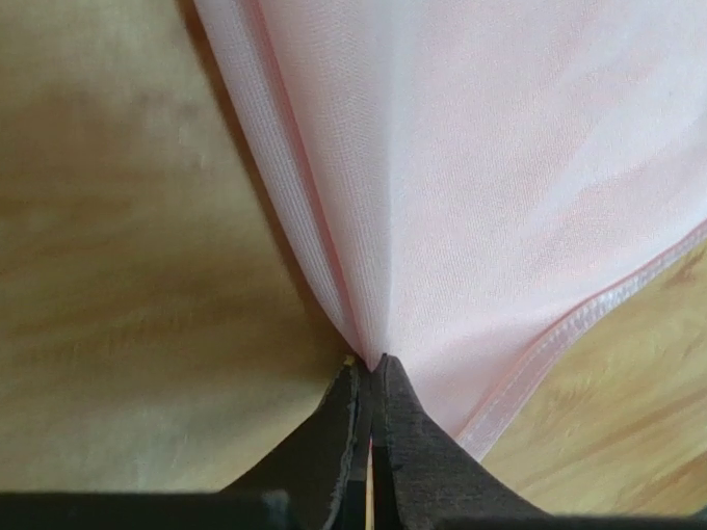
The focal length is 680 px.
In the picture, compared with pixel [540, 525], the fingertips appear higher.
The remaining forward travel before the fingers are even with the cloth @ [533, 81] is 1.7 inches.
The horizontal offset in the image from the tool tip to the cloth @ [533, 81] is 1.3 inches right.
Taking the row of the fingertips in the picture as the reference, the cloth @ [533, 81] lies above it.
